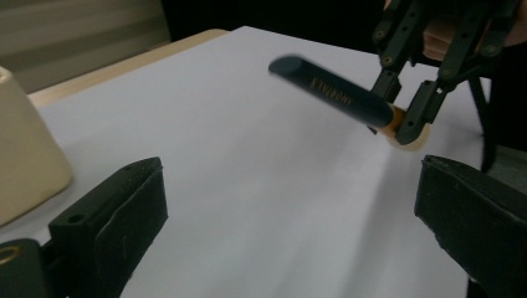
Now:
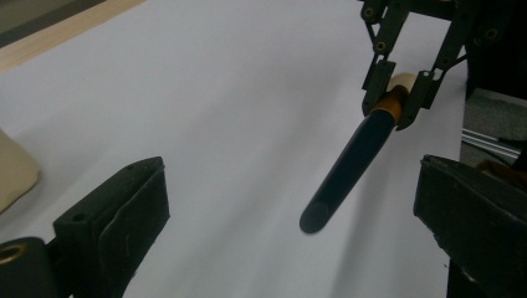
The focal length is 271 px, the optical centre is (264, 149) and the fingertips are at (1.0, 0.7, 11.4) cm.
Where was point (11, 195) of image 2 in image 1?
[44, 193]
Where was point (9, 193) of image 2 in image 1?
[42, 190]
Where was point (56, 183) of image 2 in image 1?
[84, 188]
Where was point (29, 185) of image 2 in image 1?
[61, 187]
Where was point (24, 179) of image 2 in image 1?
[57, 180]
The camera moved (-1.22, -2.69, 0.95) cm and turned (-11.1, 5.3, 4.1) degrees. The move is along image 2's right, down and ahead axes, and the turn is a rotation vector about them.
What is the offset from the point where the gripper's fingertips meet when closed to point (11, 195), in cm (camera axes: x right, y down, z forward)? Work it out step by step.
Same point in image 1: (44, 193)
Lens distortion: small
With the camera's turn undone = (44, 193) rotated by (11.1, -5.3, -4.1) degrees = (6, 159)
Disparity in y = 159 - 195 = -36 px
Pixels from centre = 159 - 149 = 10 px
Depth = (focal length * move down - pixels from centre * move ahead) / disparity = (271 * (-2.69) - 10 * 0.95) / (-36) = (-728.99 - 9.5) / (-36) = -738.49 / (-36) = 20.5 cm
Right of the camera ~ -19.3 cm
Down from the camera ~ 3.6 cm
Offset = (right, down, depth) - fingertips = (-19.3, 3.6, 20.5) - (1.0, 0.7, 11.4) = (-20.3, 2.9, 9.1) cm
Would closing now pinch that exact spot? no
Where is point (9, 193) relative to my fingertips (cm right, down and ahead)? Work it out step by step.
Same point in image 1: (42, 190)
Lens distortion: small
With the camera's turn undone = (42, 190) rotated by (11.1, -5.3, -4.1) degrees = (3, 156)
Disparity in y = 156 - 193 = -37 px
Pixels from centre = 156 - 149 = 7 px
Depth = (focal length * move down - pixels from centre * move ahead) / disparity = (271 * (-2.69) - 7 * 0.95) / (-37) = (-728.99 - 6.65) / (-37) = -735.64 / (-37) = 19.9 cm
Right of the camera ~ -18.9 cm
Down from the camera ~ 3.3 cm
Offset = (right, down, depth) - fingertips = (-18.9, 3.3, 19.9) - (1.0, 0.7, 11.4) = (-19.9, 2.6, 8.5) cm
Would closing now pinch that exact spot? no
